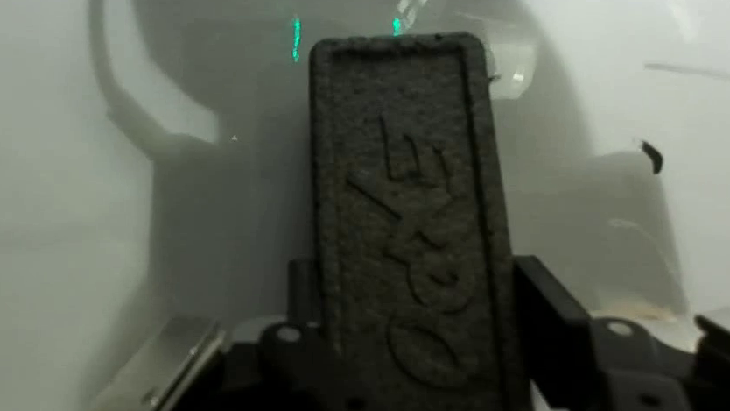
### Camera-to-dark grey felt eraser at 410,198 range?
167mm

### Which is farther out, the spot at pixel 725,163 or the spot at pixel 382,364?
the spot at pixel 725,163

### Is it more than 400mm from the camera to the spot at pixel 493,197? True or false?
false

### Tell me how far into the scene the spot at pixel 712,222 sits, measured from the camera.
208mm

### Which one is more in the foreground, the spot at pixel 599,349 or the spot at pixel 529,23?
the spot at pixel 599,349

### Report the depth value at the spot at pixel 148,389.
100mm

